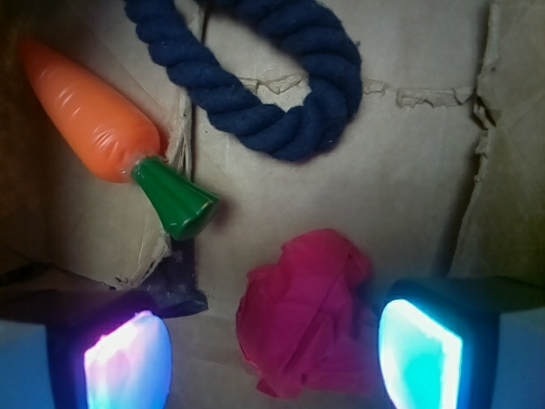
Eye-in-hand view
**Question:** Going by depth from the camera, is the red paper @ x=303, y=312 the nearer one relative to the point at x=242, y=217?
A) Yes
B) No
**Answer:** A) Yes

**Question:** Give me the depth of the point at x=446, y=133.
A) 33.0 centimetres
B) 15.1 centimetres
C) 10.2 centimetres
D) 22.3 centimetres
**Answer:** C) 10.2 centimetres

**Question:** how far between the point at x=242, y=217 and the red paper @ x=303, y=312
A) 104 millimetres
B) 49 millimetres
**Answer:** B) 49 millimetres

